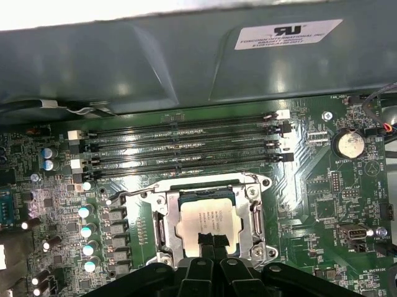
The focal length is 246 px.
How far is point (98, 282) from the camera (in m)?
0.194
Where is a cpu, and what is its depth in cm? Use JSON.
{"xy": [205, 213], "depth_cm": 18.4}
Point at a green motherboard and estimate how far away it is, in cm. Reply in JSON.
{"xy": [316, 204], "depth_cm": 19.3}
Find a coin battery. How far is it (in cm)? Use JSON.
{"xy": [348, 144], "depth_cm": 18.6}
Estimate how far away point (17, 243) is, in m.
0.176
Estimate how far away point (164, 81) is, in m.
0.124
